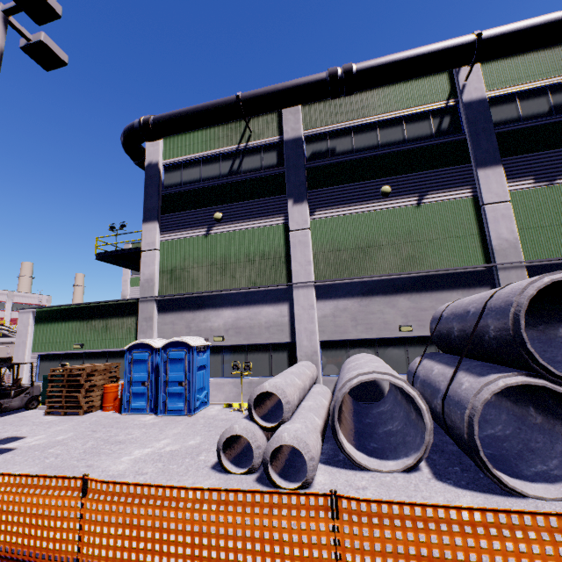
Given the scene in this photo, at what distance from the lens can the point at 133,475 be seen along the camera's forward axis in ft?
20.2

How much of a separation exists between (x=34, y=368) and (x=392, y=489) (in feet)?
61.3

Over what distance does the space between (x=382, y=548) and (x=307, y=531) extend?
699mm

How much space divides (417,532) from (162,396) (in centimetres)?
1060

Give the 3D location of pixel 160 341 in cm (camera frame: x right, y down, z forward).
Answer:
(-538, 268, 1252)

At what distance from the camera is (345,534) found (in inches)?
106

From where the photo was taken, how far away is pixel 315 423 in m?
6.57

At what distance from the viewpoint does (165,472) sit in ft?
20.4

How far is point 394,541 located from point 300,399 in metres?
5.06

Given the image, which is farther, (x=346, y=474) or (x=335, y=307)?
(x=335, y=307)

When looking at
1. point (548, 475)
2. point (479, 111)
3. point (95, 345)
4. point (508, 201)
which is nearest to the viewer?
point (548, 475)

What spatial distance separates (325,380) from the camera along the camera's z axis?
1177 centimetres

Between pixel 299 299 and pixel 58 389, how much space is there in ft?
36.4

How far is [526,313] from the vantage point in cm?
761

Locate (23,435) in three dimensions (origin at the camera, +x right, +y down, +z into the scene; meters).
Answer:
(-8.63, 5.19, 9.41)

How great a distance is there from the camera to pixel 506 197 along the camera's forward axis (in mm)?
11172

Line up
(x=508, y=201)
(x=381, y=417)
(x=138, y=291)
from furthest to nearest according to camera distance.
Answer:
(x=138, y=291), (x=508, y=201), (x=381, y=417)

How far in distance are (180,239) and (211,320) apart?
463 centimetres

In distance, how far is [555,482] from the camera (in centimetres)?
484

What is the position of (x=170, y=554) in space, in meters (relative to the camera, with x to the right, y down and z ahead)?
(-1.20, 2.97, 3.05)

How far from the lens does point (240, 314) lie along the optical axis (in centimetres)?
1316

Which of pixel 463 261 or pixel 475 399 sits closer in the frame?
pixel 475 399

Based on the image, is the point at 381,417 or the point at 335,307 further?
the point at 335,307
